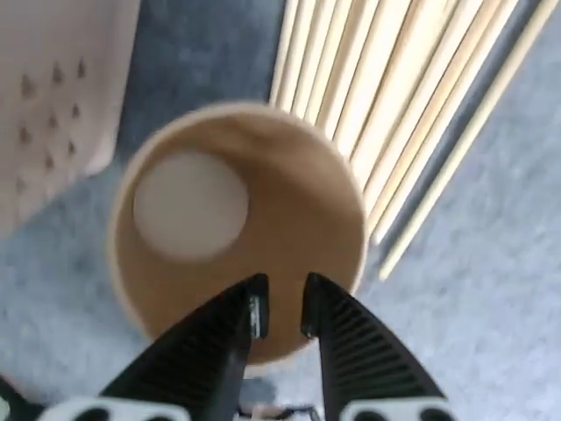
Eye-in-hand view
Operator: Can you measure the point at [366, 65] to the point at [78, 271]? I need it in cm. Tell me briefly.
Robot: Around 18.6 cm.
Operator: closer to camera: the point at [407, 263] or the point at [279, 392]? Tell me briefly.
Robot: It looks like the point at [407, 263] is nearer.
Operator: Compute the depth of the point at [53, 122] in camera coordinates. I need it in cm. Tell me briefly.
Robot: Approximately 12.9 cm.
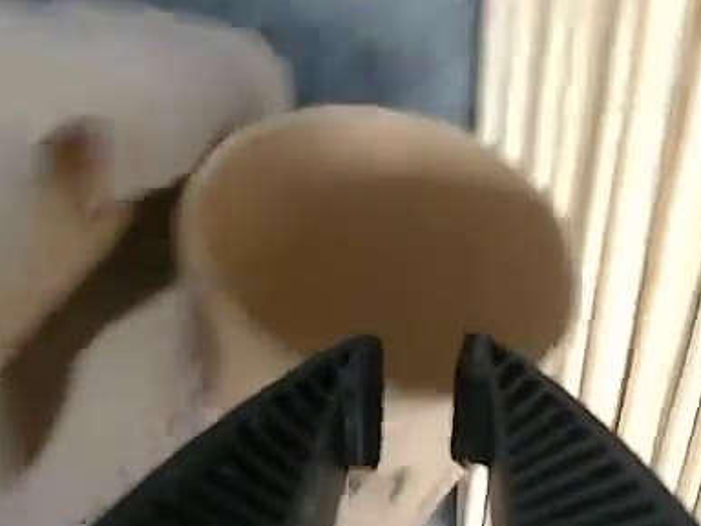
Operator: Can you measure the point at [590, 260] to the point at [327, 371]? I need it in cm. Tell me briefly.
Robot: Around 11.6 cm.
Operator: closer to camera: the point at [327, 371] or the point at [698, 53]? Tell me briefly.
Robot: It looks like the point at [327, 371] is nearer.
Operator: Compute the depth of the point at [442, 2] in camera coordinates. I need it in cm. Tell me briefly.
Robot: Approximately 20.2 cm.
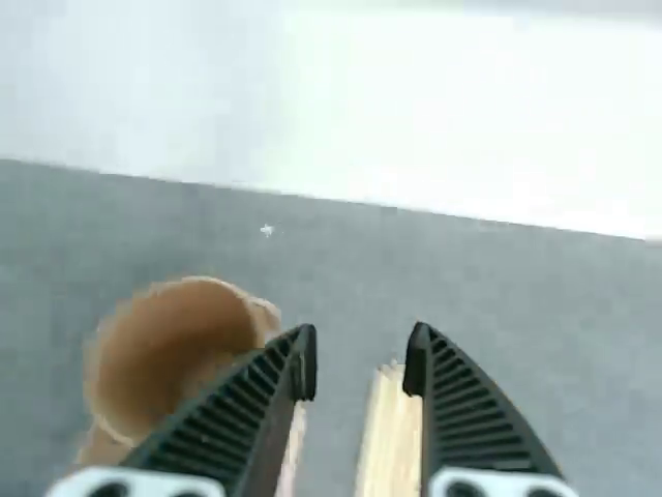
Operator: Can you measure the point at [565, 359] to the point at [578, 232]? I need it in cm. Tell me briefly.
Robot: Around 13.1 cm.
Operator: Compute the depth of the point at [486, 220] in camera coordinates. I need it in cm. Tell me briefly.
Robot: Approximately 44.9 cm.
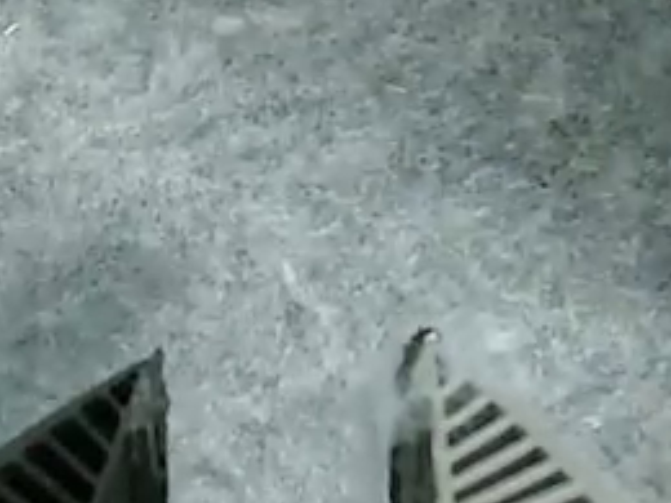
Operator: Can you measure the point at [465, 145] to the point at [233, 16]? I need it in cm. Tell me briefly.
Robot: Around 4.5 cm.
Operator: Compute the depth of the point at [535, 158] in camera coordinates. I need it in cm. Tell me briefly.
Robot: Approximately 19.3 cm.
